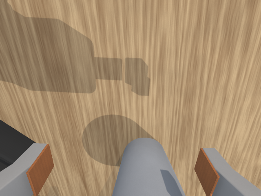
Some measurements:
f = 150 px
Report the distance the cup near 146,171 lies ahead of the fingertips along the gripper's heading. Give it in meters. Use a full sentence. The fingertips would come level with the cup near 146,171 after a forward move of 0.025 meters.
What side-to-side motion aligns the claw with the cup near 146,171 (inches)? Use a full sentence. The arm's lateral step to align the jaws with the cup near 146,171 is 0.8 inches right.
